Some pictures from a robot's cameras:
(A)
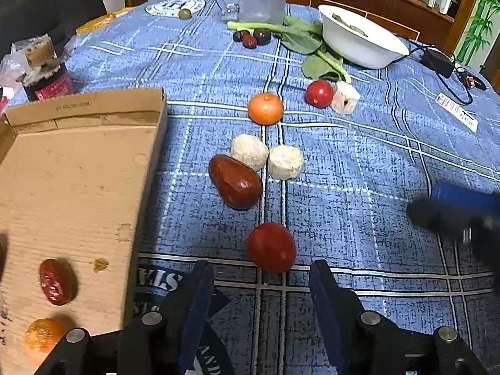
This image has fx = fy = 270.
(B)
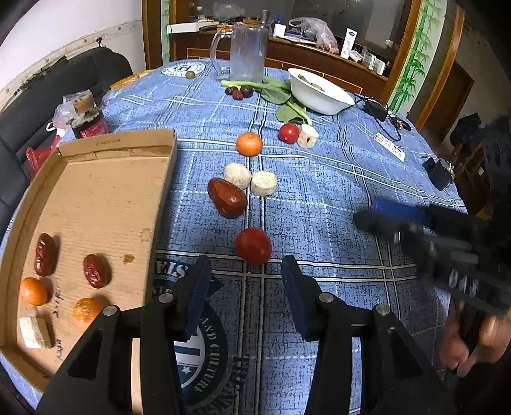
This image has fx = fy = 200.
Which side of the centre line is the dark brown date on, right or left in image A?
left
